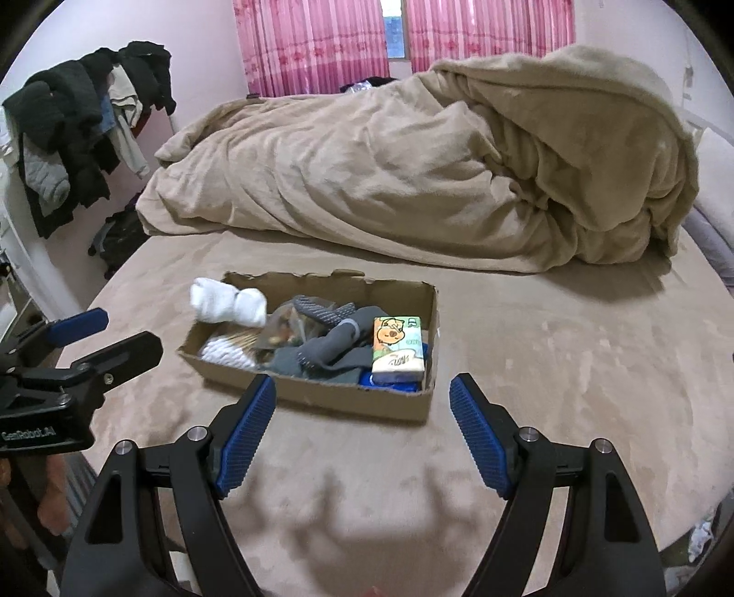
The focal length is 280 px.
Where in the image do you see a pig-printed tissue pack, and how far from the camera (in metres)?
[397,350], 0.248 metres

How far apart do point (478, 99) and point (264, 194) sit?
1.274ft

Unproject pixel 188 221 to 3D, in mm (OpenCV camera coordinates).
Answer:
(-405, -185, 549)

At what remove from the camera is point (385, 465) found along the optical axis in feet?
0.727

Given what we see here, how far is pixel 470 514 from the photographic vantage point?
18.0cm

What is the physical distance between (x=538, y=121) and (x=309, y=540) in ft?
1.683

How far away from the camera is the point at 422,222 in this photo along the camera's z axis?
371 millimetres

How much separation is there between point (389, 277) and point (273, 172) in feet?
0.855

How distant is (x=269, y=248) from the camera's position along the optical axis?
0.466 meters

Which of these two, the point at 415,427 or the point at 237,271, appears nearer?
the point at 415,427

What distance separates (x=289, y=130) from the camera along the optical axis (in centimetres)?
45.1

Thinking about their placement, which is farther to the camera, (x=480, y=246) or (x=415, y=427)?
(x=480, y=246)

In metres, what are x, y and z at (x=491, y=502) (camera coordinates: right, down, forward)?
(0.113, 0.177, 0.184)

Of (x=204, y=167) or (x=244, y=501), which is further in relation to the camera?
(x=204, y=167)

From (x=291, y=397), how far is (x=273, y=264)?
0.251m

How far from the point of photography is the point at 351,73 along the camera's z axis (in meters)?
1.904

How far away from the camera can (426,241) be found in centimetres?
39.0

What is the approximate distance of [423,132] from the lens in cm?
33.3
